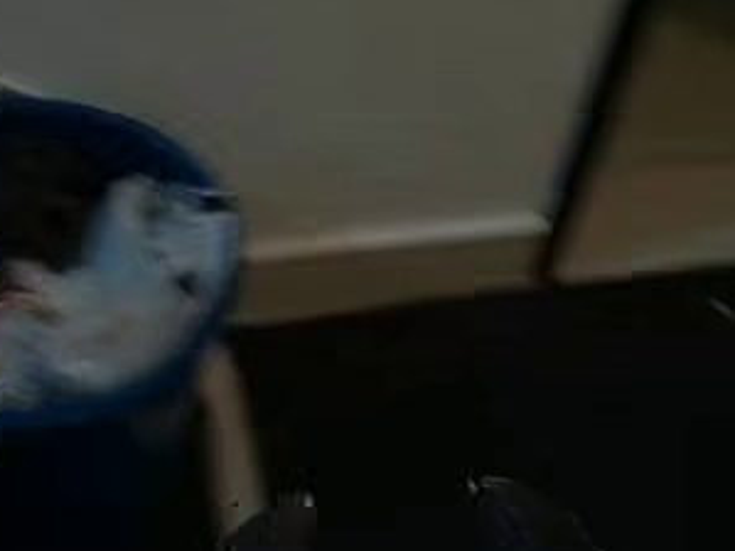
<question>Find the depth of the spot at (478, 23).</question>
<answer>0.835 metres or so.</answer>
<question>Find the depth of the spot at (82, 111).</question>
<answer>0.749 metres or so.</answer>
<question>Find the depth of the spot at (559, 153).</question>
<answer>0.949 metres or so.</answer>
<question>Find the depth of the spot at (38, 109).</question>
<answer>0.738 metres or so.</answer>
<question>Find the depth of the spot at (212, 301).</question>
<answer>0.660 metres or so.</answer>
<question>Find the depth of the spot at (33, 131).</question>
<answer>0.738 metres or so.</answer>
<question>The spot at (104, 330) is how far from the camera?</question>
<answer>Close to 0.649 metres.</answer>
